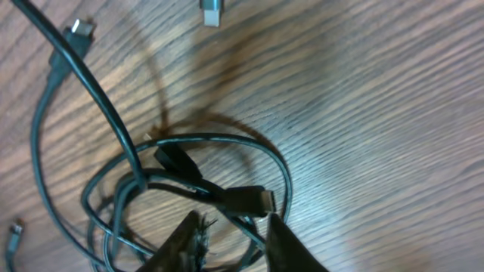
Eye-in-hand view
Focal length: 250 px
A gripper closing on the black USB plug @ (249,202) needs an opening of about 0.5in.
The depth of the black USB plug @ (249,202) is 3.7in.
